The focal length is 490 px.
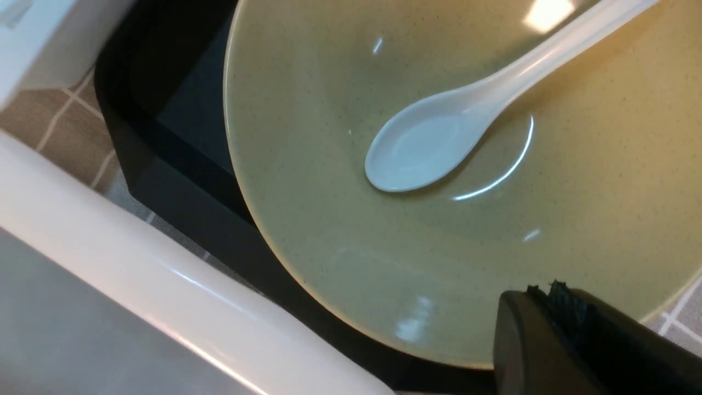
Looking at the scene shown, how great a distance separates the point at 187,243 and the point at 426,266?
0.135 meters

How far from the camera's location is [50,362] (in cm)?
29.0

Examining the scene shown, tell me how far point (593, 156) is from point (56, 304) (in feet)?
1.002

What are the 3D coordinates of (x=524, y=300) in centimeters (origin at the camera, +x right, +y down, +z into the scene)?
(3.7, 2.1, 10.8)

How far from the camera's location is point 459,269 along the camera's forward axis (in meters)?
0.241

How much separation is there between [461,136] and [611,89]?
0.074 metres

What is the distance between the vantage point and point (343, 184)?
24.8 cm

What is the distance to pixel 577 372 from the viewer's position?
0.280ft

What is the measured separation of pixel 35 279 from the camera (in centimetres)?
29.1

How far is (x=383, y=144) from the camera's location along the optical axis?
26.0 centimetres

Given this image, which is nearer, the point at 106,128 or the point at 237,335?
the point at 237,335

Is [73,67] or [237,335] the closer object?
[237,335]

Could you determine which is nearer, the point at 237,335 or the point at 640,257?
the point at 237,335

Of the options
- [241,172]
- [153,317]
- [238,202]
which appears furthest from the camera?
[238,202]

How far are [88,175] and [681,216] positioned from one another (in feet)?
0.991

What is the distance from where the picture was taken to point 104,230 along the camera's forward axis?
0.482 feet

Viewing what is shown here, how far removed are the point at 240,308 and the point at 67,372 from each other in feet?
0.682

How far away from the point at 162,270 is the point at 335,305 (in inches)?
3.08

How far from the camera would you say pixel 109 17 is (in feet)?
0.905

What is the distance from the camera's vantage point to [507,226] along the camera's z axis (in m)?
0.254

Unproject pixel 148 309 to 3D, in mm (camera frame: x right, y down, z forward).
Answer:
(-59, 31, 143)

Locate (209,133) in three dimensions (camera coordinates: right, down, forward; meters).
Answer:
(-0.083, -0.041, 0.286)

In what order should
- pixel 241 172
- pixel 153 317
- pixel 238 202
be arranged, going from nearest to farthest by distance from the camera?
1. pixel 153 317
2. pixel 241 172
3. pixel 238 202
